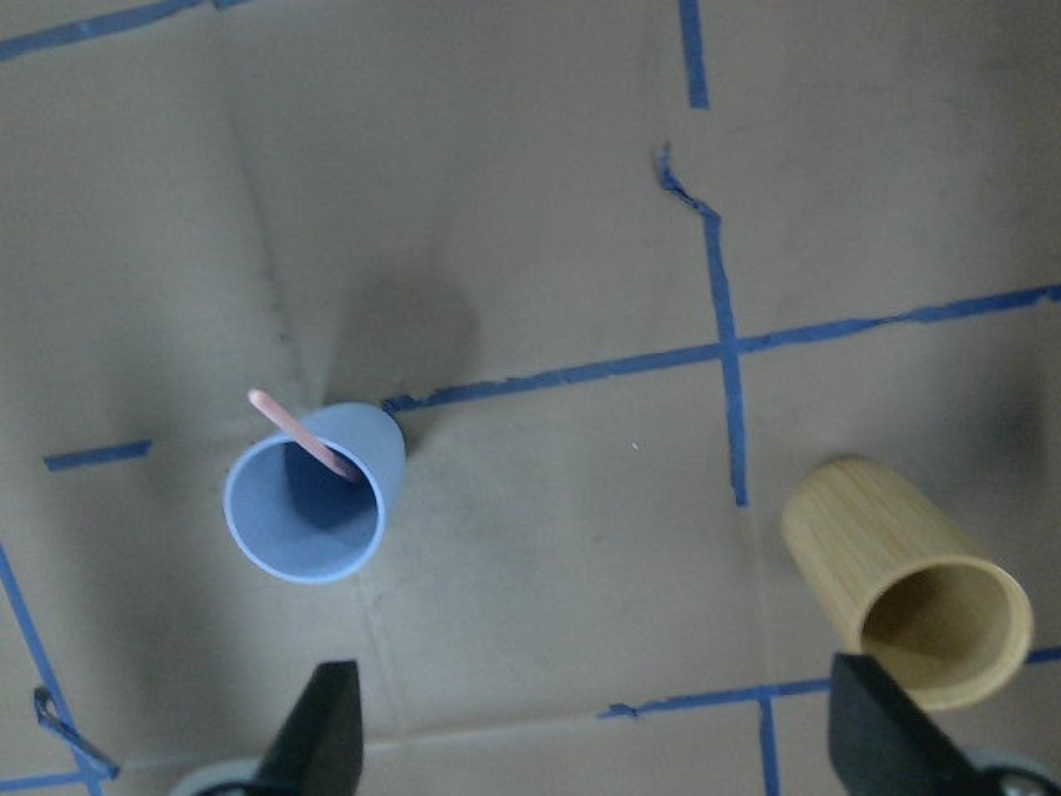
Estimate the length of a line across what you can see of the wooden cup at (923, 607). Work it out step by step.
True span ≈ 14.1 cm
Edges: (797, 491), (1004, 682)
Apparent span = √((1004 − 797)² + (682 − 491)²) = 282 px
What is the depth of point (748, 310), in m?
0.438
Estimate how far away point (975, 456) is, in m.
0.457
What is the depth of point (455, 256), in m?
0.437
